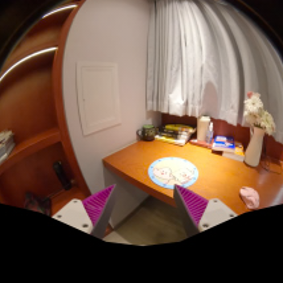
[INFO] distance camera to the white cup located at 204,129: 648 mm
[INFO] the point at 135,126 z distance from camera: 759 mm
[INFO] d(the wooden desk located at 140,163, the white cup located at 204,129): 448 mm
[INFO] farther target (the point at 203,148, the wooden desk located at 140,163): The point at 203,148
